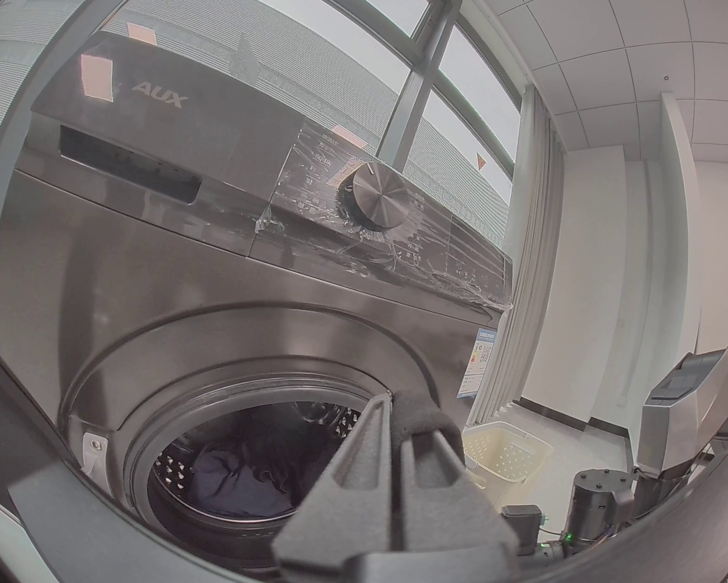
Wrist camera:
Which object, point 349,94 or point 553,167, has more distance to the camera?
point 553,167
Camera-to-point 456,122 range, in m?
1.23
Say how far point 212,159 is from point 553,167. [m]
2.71
Is point 573,259 farther from the camera than point 321,202, or is it the other way around?
point 573,259
Need depth of point 525,81 from the camera. [m]
1.36
Depth of point 212,159 from the viewer, in m?
0.13
